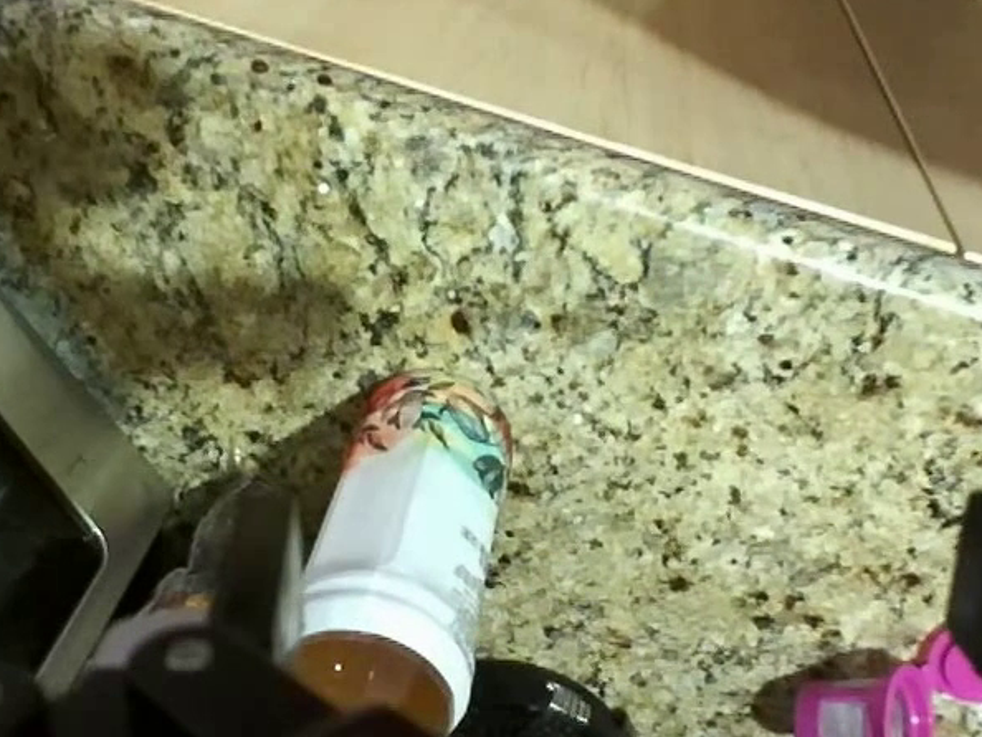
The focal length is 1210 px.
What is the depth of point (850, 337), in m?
0.454
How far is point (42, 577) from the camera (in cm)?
43.7
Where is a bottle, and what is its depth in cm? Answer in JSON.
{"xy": [395, 574], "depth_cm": 38.2}
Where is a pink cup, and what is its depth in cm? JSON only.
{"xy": [867, 719], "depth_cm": 50.3}
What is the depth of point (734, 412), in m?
0.480
